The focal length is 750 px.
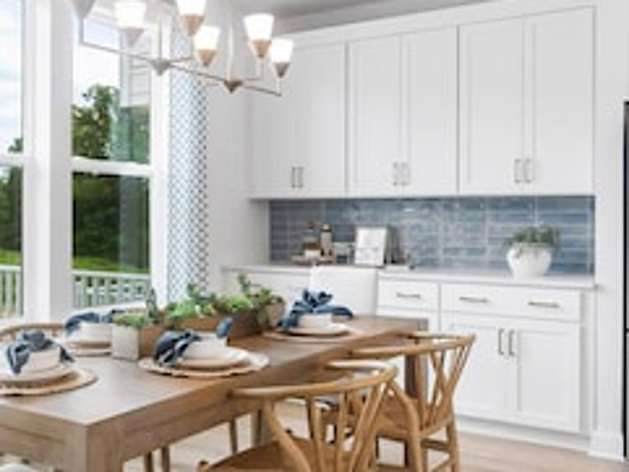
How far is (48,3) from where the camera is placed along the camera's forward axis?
3904mm

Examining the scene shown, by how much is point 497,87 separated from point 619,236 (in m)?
1.15

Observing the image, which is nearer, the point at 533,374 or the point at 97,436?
the point at 97,436

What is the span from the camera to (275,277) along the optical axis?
5.24m

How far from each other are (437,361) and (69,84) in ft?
8.12

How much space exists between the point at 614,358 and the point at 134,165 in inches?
117

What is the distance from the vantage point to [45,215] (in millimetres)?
3948

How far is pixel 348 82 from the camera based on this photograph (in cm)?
516

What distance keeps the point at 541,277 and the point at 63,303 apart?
273cm

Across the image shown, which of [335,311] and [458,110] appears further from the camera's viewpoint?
[458,110]

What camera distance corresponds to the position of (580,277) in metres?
4.60

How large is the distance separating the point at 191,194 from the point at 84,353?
239 centimetres

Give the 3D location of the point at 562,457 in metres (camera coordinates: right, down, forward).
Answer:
(1.32, 1.20, 4.20)

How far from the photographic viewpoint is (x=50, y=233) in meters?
3.97

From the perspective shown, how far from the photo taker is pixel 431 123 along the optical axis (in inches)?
192

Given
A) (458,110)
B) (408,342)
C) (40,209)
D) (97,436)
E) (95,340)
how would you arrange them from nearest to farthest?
1. (97,436)
2. (95,340)
3. (408,342)
4. (40,209)
5. (458,110)

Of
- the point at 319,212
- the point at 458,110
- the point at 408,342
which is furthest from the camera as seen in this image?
the point at 319,212

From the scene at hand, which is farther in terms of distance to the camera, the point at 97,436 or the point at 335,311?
the point at 335,311

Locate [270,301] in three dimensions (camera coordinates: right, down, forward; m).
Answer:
(-0.20, 0.27, 3.14)

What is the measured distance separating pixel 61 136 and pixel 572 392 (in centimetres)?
313

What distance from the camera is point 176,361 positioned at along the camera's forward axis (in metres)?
2.29

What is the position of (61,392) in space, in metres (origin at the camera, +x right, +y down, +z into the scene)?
(-0.69, 0.42, 1.98)

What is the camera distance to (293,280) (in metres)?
5.16
